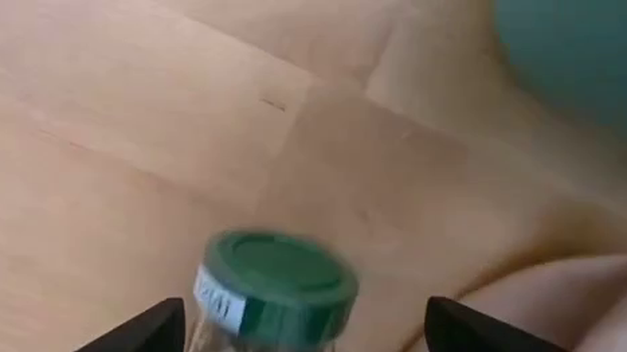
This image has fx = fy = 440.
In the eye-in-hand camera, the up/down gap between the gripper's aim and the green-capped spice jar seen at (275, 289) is 0.7 cm up.
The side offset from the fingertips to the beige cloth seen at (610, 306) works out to 8.6 cm right.
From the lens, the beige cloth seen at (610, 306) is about 12.3 cm away.
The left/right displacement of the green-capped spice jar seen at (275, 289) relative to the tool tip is 0.9 cm left.
